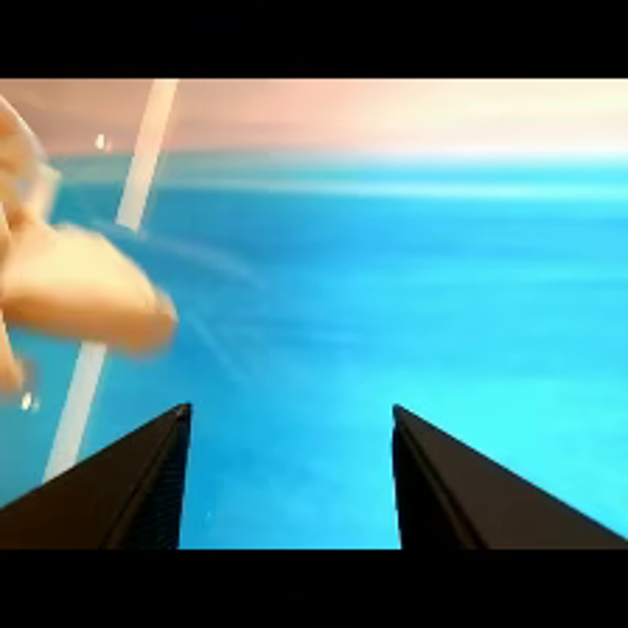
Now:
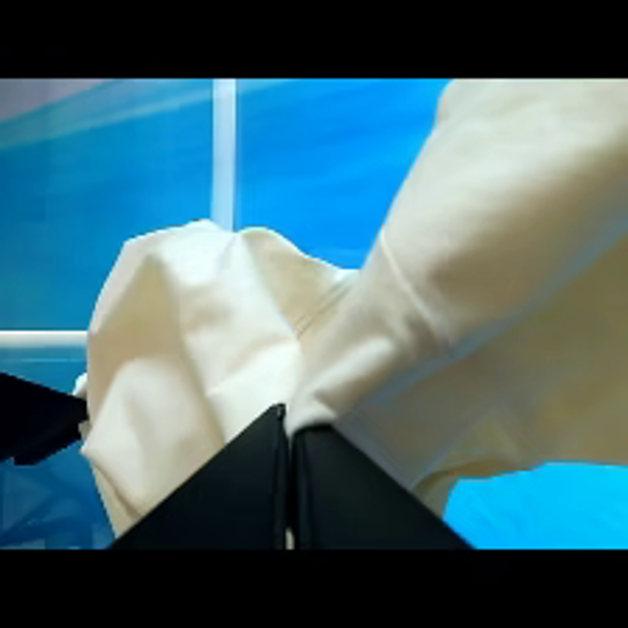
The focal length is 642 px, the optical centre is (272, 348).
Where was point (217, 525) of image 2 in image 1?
on the gripper
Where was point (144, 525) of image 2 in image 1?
on the gripper
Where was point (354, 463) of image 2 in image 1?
on the gripper
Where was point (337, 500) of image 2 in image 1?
on the gripper
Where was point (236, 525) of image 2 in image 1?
on the gripper
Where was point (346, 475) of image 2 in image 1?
on the gripper
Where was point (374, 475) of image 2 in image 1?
on the gripper
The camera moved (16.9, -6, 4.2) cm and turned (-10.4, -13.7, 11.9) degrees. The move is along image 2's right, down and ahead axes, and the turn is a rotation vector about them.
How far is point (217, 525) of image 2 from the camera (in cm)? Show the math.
Same point in image 1: it moves with the camera, so can't triangulate
Depth ~ 10.3 cm
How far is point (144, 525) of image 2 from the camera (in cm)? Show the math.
Same point in image 1: it moves with the camera, so can't triangulate
Depth ~ 10.3 cm
